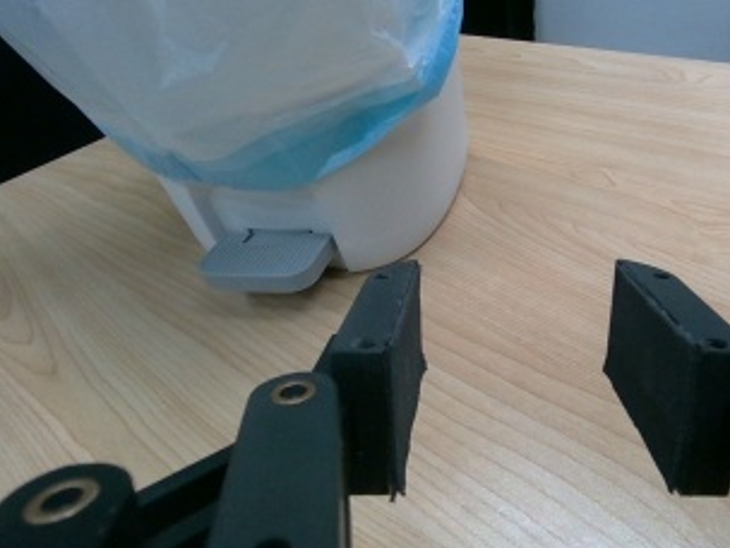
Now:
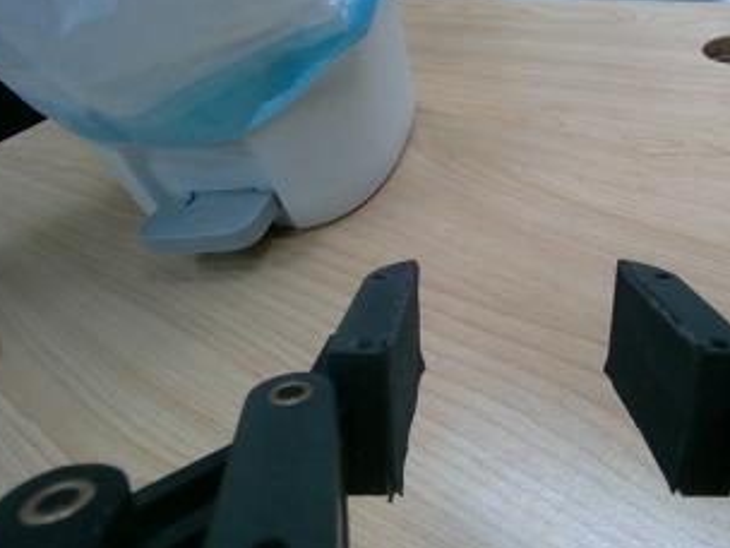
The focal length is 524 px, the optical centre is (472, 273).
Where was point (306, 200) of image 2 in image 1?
[361, 245]
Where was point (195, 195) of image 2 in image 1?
[253, 233]
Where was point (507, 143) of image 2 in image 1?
[558, 198]
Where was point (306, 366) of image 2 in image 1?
hidden
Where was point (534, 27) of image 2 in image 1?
[583, 80]
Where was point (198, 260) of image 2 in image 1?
[250, 296]
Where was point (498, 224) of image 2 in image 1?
[549, 283]
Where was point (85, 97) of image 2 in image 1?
[169, 142]
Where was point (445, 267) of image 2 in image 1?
[496, 325]
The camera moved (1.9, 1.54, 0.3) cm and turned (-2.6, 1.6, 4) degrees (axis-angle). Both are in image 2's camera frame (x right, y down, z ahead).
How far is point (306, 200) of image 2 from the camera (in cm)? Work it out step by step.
In image 1: (361, 245)
Lens distortion: small
Corrected for the turn = (361, 245) rotated by (2.6, -1.6, -4) degrees = (343, 229)
Disparity in x = 343 − 306 = 37 px
Pixels from centre = 343 − 472 = -129 px
Depth = (focal length × move right − pixels from centre × move ahead) ÷ disparity = (524 × 1.9 − (-129) × 0.3) ÷ 37 = (995.6 − (-38.7)) ÷ 37 = 1034.3 ÷ 37 = 28.0 cm
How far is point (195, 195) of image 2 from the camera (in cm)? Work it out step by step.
In image 1: (253, 233)
Lens distortion: small
Corrected for the turn = (253, 233) rotated by (2.6, -1.6, -4) degrees = (232, 225)
Disparity in x = 232 − 195 = 37 px
Pixels from centre = 232 − 472 = -240 px
Depth = (focal length × move right − pixels from centre × move ahead) ÷ disparity = (524 × 1.9 − (-240) × 0.3) ÷ 37 = (995.6 − (-72)) ÷ 37 = 1067.6 ÷ 37 = 28.9 cm
